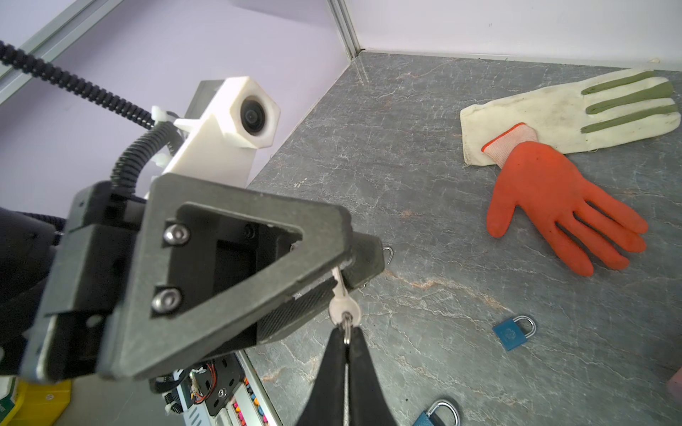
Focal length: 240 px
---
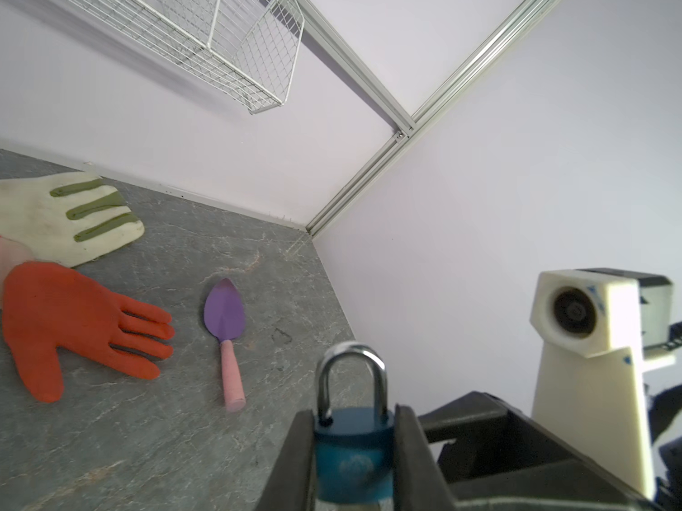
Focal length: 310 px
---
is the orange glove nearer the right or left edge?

left

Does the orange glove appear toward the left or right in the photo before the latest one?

right

